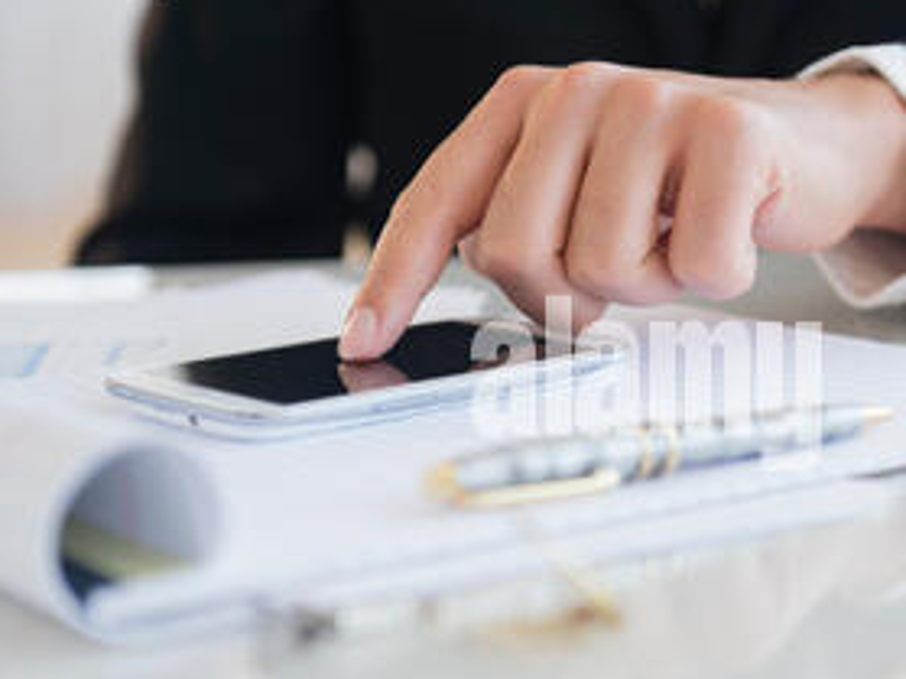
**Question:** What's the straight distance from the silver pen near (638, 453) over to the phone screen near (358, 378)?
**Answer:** 11.9 cm

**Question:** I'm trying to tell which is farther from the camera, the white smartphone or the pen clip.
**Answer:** the white smartphone

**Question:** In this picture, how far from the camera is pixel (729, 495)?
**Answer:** 58.7 cm

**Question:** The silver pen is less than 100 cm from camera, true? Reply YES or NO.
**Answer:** YES

